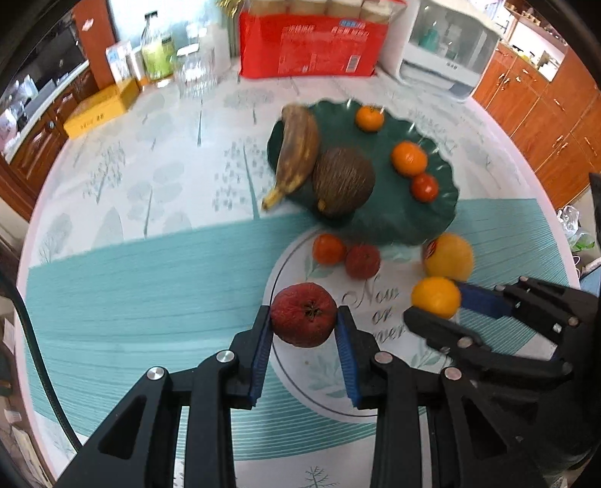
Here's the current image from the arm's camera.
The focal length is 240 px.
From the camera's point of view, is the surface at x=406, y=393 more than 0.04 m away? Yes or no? yes
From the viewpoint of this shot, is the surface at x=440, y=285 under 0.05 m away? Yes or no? no
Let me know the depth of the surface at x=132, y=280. 0.195 m
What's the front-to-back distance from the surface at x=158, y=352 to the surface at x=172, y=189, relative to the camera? 0.075 m
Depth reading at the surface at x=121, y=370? 0.155 m
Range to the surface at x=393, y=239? 0.209 m
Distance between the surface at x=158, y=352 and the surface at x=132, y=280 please 0.080 m
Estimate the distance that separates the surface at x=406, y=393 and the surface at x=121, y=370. 0.243 m
